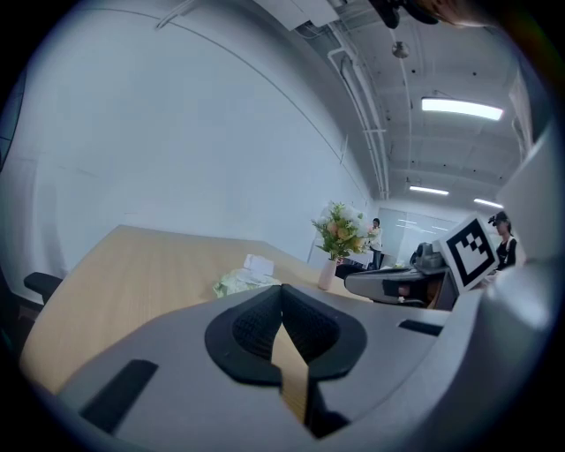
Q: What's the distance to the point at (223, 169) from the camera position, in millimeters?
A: 790 millimeters
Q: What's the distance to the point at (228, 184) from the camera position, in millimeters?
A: 832 millimeters
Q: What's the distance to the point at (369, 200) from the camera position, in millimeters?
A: 4004 millimeters
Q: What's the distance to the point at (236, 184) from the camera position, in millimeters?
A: 873 millimeters
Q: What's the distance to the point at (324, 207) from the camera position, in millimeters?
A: 1798 millimeters
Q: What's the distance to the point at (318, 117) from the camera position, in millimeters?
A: 1369 millimeters
